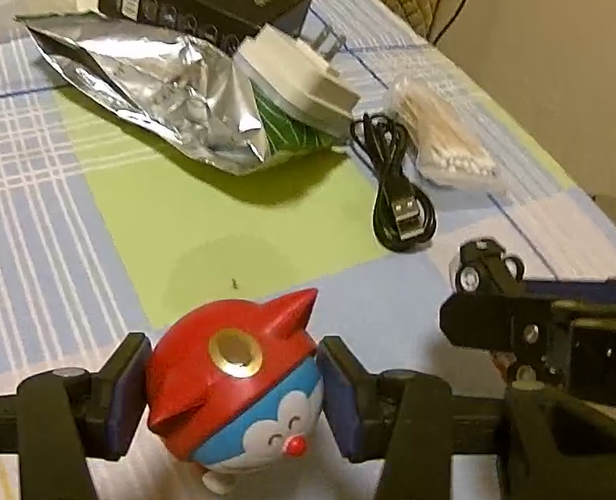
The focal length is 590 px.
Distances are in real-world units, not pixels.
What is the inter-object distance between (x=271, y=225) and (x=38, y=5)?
0.220 meters

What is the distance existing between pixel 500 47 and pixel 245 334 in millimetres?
960

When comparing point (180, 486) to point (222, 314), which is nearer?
point (222, 314)

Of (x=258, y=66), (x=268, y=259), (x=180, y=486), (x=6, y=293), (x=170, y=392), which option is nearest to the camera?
(x=170, y=392)

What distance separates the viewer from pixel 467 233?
13.03 inches

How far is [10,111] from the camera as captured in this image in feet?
0.963

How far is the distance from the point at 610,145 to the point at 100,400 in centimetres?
91.4

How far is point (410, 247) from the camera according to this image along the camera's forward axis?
0.309 meters

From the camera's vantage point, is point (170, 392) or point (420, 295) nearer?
point (170, 392)

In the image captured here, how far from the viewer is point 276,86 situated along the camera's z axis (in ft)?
1.005

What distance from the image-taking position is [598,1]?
30.25 inches

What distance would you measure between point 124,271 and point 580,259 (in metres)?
0.269

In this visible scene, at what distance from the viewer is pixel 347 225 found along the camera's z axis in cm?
30.9

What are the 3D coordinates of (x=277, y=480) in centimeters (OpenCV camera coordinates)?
(-1.0, 8.7, 21.1)

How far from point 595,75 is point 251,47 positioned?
0.712 m

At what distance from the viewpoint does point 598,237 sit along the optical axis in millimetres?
365

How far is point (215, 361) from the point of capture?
0.128 m

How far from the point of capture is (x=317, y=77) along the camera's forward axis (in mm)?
305

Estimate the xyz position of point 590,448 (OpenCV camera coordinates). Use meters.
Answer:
(0.045, 0.031, 0.081)

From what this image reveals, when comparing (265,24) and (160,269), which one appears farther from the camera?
(265,24)

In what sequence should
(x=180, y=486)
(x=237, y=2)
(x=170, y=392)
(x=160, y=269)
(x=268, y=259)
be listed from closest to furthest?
(x=170, y=392) < (x=180, y=486) < (x=160, y=269) < (x=268, y=259) < (x=237, y=2)

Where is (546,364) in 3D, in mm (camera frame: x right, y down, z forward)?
(68, 33, 155)

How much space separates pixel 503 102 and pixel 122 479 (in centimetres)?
95.0
